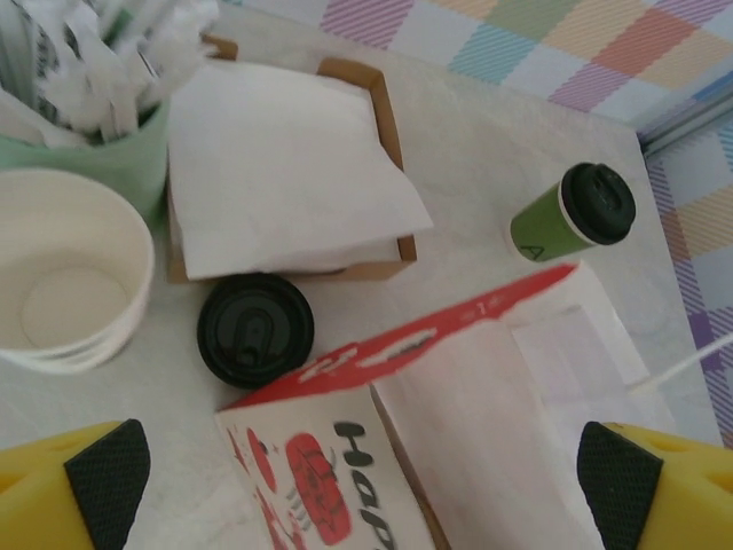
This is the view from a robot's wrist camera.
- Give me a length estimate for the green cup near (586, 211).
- Roughly 12.2 centimetres
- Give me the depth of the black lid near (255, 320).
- Roughly 36.5 centimetres
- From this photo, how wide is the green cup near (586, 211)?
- Roughly 7.1 centimetres
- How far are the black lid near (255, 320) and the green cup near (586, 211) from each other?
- Roughly 32.5 centimetres
